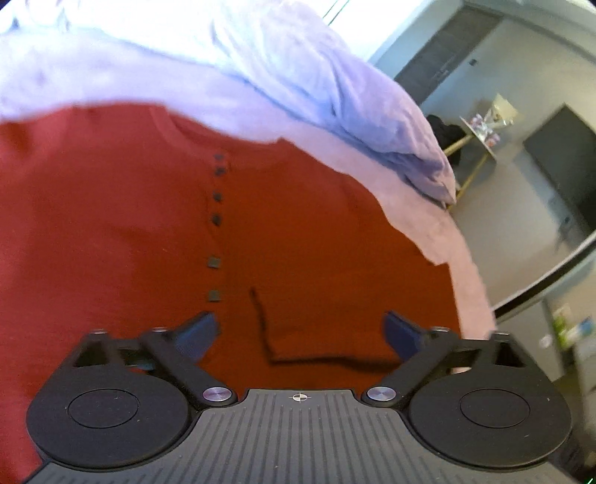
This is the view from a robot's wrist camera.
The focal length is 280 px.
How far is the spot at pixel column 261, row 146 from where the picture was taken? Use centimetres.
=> 33.7
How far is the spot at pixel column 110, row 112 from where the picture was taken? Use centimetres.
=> 23.0
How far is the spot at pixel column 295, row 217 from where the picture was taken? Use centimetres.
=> 28.6
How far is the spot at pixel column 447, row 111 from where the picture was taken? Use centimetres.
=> 225.4
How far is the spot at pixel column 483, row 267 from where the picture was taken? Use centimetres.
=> 158.4
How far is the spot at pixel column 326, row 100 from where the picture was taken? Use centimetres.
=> 46.9
